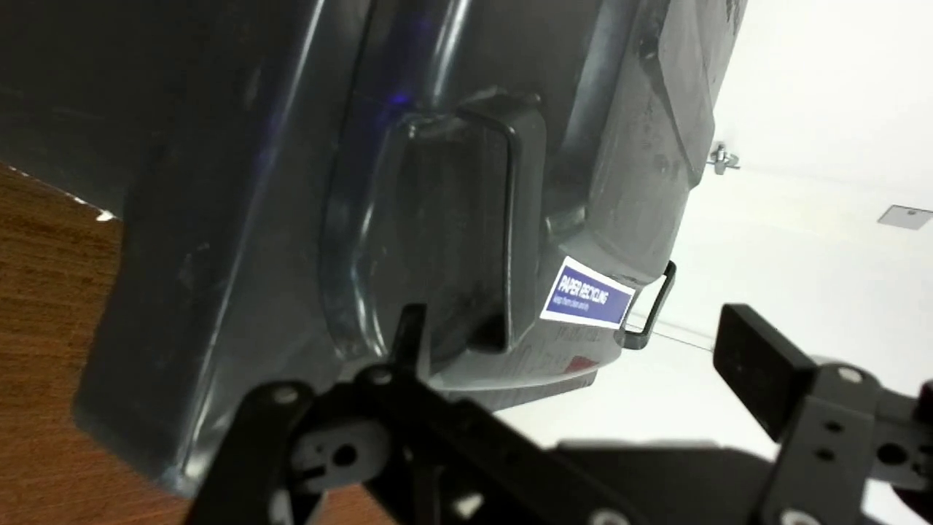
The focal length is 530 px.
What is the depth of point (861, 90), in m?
1.34
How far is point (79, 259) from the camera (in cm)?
101.7
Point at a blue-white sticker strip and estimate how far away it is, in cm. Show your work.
Pixel: (587, 295)
Opposite edges: (579, 324), (600, 274)
Size in the image = sqrt((600 - 579)**2 + (324 - 274)**2) = 54 px
Physical size ~ 3.3 cm
Distance = focal length * physical size / size in the image = 530 * 3.3 / 54 = 32.4 cm
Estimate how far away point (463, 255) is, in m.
0.21
